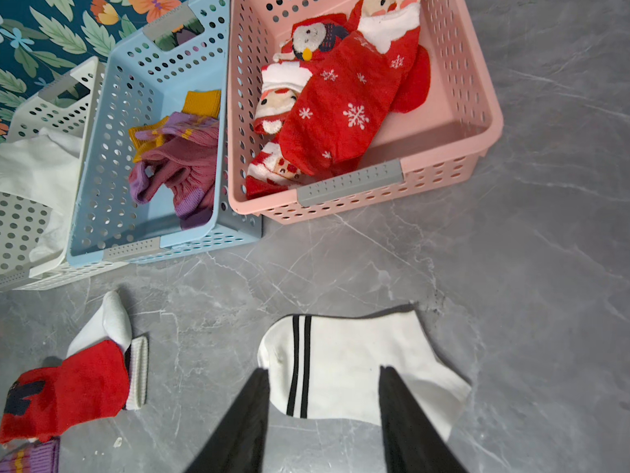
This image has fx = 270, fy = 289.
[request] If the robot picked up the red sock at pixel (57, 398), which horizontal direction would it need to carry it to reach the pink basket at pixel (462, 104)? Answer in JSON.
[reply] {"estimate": "right"}
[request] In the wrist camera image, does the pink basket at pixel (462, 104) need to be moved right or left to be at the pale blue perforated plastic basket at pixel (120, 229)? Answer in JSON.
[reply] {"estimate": "left"}
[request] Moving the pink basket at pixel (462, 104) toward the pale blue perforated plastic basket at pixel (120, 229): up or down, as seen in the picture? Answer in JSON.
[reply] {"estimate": "down"}
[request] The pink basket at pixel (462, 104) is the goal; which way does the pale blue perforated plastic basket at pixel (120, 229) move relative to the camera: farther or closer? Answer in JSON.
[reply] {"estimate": "closer"}
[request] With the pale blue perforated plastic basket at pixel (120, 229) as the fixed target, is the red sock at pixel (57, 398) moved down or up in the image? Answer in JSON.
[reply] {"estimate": "up"}
